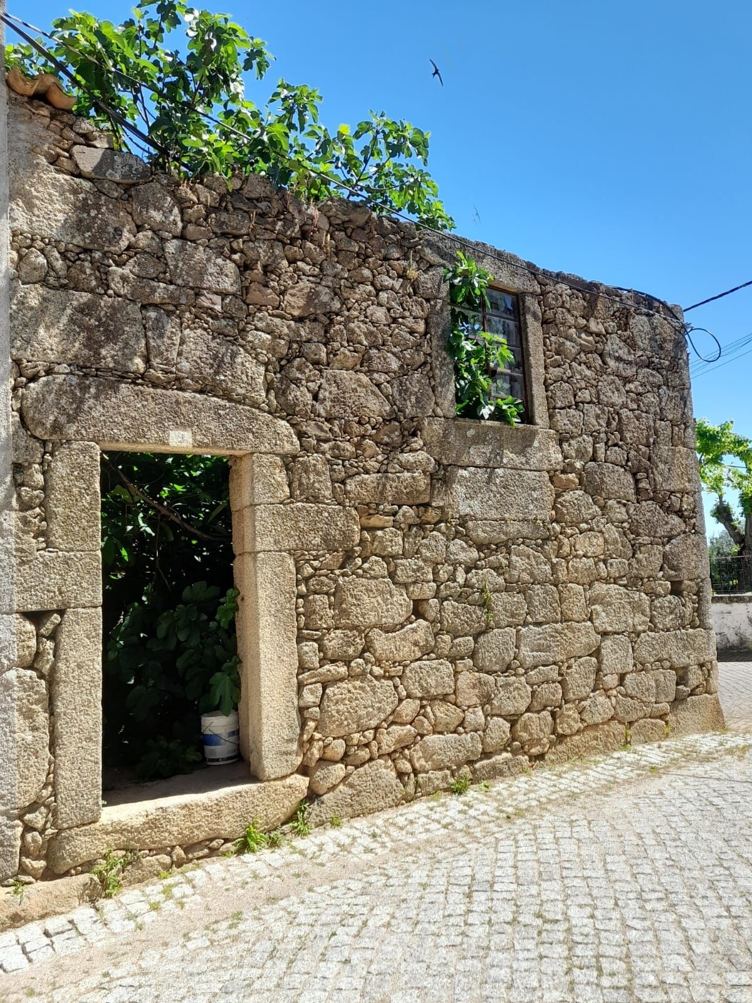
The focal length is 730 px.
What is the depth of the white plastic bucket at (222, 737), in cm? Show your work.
Endpoints: (218, 711), (218, 764)
True size ≈ 32.0 cm
Size in pixels = 764 - 711 = 53 px
Distance from the camera = focal length · true size / size in pixels = 730 · 32.0 / 53 = 440.8 cm
